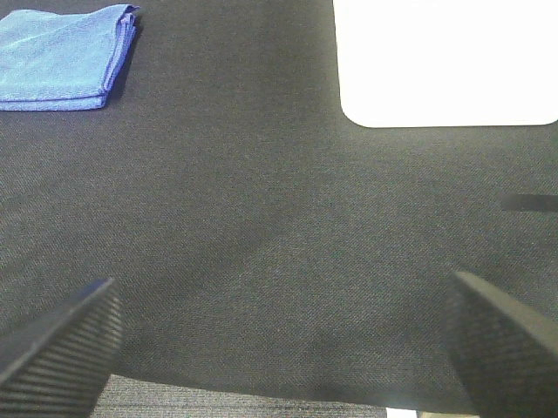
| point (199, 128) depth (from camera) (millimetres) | 449 |
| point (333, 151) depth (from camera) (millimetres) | 427 |
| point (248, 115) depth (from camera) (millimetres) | 458 |
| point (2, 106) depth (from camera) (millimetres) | 468 |
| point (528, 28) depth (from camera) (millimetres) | 504 |
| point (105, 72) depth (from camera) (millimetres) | 483 |
